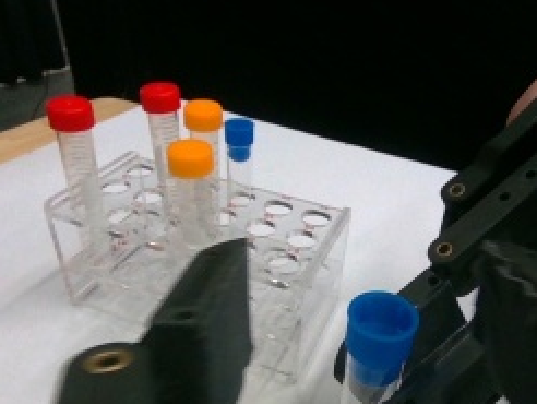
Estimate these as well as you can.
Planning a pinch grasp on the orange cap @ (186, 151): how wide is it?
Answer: 19 millimetres
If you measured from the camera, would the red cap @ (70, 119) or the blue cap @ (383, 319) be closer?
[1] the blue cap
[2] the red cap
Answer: 1
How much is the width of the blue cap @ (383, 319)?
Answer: 14 millimetres
